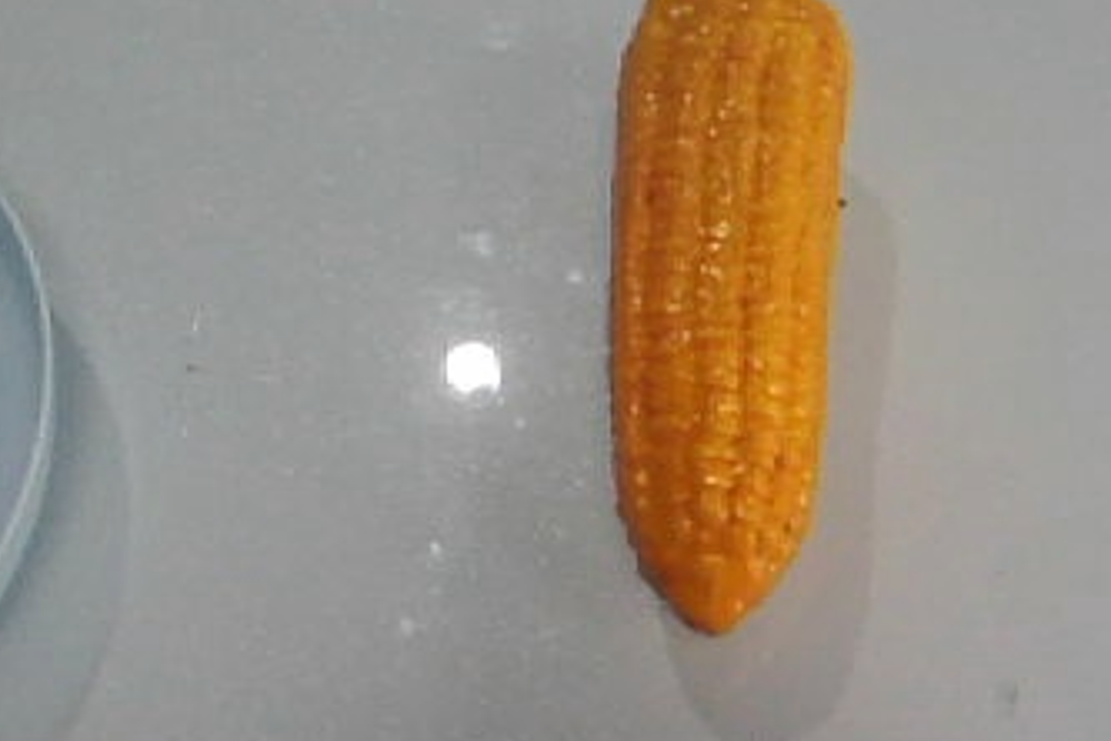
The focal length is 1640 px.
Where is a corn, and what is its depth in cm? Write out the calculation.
Location: (735, 65)
Edge pixels: (615, 293), (828, 308)
Apparent span = √((828 − 615)² + (308 − 293)²) = 214 px
Physical span ≈ 4.0 cm
Distance = focal length × physical span / apparent span = 1640 × 4.0 / 214 = 30.7 cm
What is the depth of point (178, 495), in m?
0.332
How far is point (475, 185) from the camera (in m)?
0.360
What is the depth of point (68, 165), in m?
0.365
